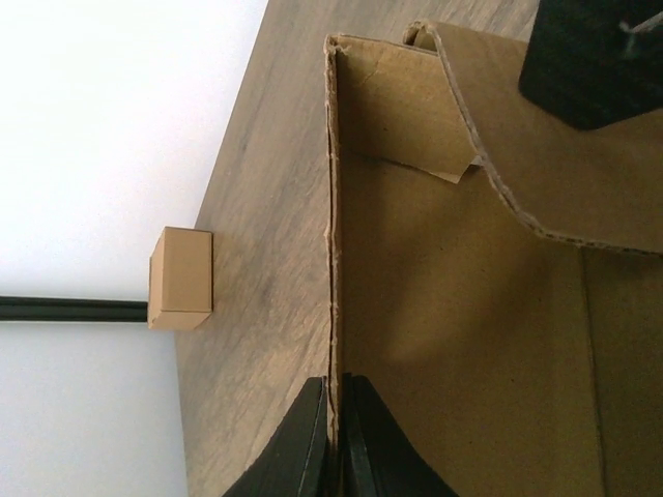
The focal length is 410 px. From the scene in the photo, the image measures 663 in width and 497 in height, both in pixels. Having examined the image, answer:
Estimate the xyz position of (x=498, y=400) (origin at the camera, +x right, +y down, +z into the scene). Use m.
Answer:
(0.048, 0.044, 0.120)

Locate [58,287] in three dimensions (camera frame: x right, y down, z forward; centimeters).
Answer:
(-46.9, 6.0, 67.9)

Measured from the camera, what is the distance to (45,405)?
0.587 m

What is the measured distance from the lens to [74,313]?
0.696 meters

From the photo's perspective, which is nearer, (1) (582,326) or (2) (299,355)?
(1) (582,326)

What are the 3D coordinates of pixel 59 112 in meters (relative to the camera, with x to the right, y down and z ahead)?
(-0.341, -0.173, 0.495)

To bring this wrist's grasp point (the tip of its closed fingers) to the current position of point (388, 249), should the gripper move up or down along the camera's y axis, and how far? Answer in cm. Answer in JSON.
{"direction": "up", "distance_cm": 3.6}

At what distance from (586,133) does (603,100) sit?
0.033 ft

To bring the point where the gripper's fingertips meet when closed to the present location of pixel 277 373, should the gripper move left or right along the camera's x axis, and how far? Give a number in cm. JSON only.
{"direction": "left", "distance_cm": 5.0}

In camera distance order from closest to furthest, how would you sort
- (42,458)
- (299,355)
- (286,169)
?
1. (299,355)
2. (286,169)
3. (42,458)

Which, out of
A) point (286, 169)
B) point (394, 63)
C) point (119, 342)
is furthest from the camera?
point (119, 342)

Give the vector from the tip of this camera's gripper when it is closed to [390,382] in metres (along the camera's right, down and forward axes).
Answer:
(0.015, 0.002, 0.019)

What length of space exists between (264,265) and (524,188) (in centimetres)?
34.2

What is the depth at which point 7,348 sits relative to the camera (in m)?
0.624

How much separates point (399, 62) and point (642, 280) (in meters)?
0.103

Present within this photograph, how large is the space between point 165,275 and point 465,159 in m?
0.450

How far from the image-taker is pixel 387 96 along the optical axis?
0.097 meters

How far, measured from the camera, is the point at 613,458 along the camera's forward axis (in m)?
0.125

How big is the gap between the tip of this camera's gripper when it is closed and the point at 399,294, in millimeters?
38

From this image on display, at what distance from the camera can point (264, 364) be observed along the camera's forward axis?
36.4cm

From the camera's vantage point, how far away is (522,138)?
0.064m

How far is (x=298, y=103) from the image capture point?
1.185 ft

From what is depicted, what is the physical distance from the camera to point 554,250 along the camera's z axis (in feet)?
0.447

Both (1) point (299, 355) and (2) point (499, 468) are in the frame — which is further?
(1) point (299, 355)

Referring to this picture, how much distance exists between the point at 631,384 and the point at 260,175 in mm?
362

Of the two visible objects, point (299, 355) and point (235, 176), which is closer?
point (299, 355)

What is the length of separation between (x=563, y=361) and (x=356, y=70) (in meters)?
0.108
